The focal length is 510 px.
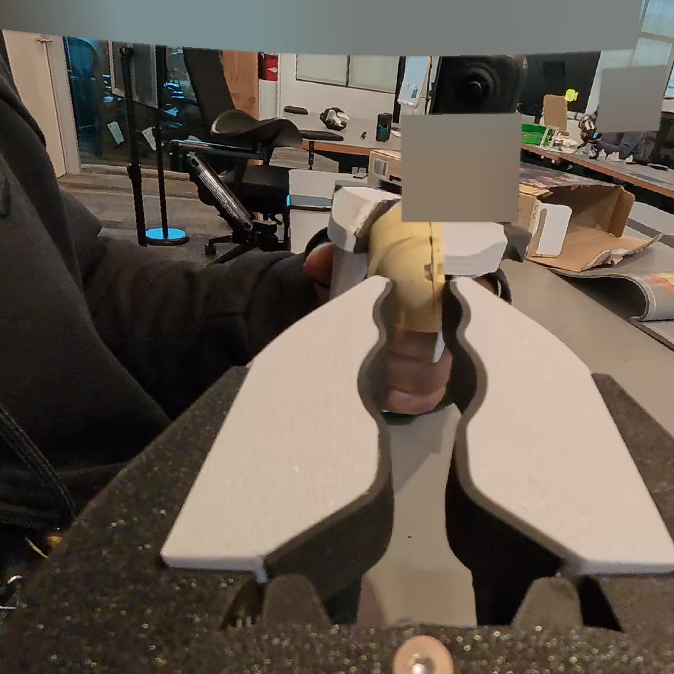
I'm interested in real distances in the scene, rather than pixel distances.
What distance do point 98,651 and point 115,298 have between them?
0.995 feet

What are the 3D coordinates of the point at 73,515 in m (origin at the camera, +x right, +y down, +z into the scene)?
(-0.090, 0.063, 0.204)

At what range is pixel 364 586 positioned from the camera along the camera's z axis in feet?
0.653

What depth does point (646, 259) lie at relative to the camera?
62.0cm

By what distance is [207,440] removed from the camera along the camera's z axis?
0.084 m

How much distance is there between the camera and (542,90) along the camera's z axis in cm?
454.0

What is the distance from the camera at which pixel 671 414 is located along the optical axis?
12.02 inches

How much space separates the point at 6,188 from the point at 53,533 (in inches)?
5.06

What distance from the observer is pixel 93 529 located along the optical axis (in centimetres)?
7.4

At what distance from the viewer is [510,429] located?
7.9 centimetres

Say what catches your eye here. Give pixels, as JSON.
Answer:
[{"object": "torn cardboard box", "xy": [582, 220]}]

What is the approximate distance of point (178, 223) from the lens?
10.856ft

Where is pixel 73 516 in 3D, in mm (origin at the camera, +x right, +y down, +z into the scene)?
(-90, 64, 205)
